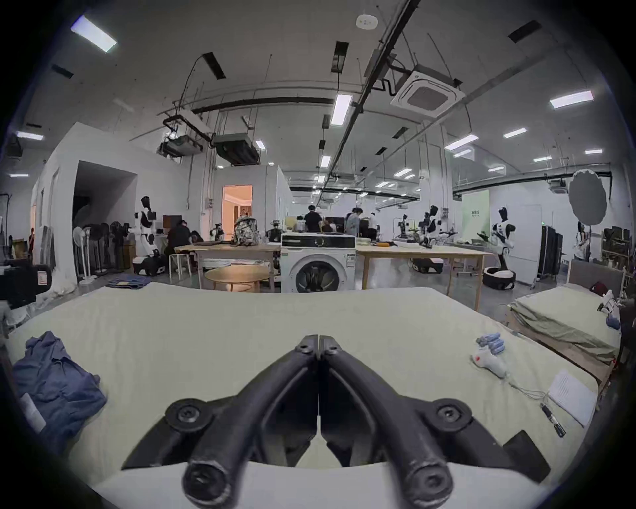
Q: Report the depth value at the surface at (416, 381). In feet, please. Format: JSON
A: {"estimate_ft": 1.1}
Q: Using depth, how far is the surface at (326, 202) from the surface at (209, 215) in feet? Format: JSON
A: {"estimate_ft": 16.3}
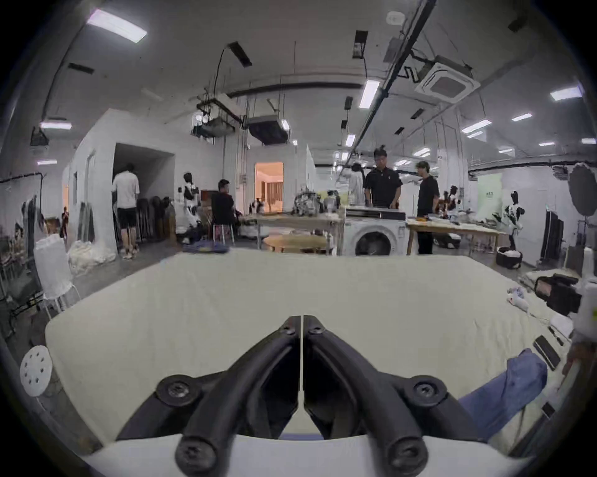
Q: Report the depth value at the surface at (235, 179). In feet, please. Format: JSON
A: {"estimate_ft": 19.0}
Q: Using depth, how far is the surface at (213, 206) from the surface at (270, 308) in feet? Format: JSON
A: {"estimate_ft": 11.0}
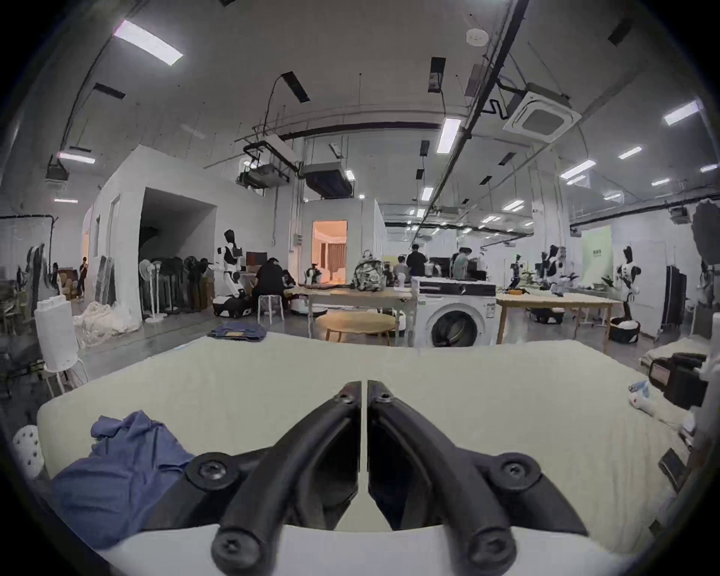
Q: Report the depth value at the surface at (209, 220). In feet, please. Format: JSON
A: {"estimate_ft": 13.3}
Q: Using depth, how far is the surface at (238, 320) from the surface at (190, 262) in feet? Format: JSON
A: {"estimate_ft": 6.5}
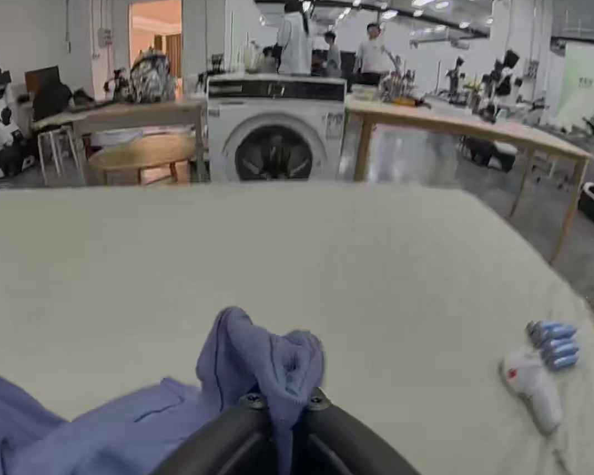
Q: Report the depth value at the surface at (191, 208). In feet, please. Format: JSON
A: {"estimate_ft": 2.5}
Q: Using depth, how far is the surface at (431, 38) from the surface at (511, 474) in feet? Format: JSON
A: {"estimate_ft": 27.7}
